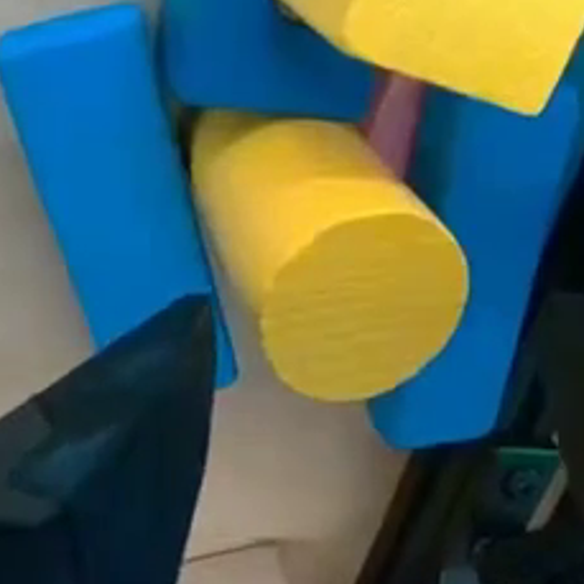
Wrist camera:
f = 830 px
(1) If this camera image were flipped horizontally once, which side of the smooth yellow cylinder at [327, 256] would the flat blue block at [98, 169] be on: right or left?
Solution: Right
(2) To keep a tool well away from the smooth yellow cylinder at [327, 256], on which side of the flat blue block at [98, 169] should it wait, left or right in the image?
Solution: Left
